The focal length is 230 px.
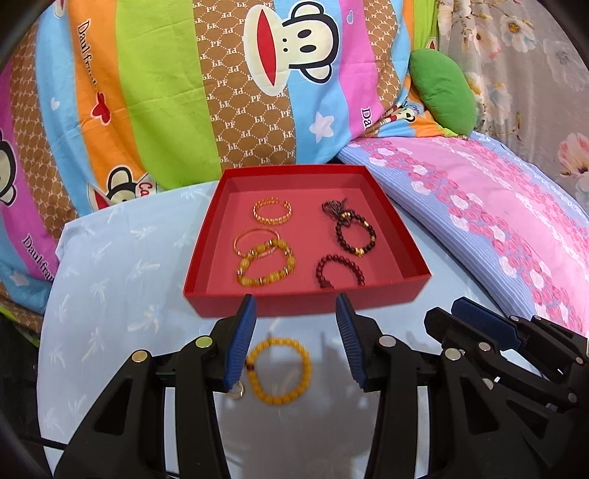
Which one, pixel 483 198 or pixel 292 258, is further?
pixel 483 198

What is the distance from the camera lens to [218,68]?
27.9 centimetres

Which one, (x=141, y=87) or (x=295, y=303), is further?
(x=141, y=87)

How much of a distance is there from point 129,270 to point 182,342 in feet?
0.505

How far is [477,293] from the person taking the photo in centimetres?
22.8

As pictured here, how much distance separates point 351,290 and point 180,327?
0.183 meters

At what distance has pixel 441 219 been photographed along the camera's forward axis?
283 millimetres

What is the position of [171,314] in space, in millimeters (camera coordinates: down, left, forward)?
(86, 141, 222)

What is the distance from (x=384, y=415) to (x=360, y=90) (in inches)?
21.40

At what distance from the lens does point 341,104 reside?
1.316ft

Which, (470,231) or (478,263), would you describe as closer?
(478,263)

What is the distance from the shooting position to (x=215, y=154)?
0.367m

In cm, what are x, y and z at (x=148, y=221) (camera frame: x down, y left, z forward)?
(-3.1, 25.7, 33.8)

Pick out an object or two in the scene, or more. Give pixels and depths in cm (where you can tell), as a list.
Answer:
- pale blue cloth (110,287): 24.1 cm
- chunky yellow bead bracelet (266,264)
- red box (306,306): 20.8 cm
- small ring (236,391)
- tassel (334,209): 33.9 cm

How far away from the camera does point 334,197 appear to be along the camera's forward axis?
37.7 centimetres

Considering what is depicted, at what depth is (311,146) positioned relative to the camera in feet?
1.363

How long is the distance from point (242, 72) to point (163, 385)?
0.406 metres

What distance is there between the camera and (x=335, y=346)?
0.657 ft
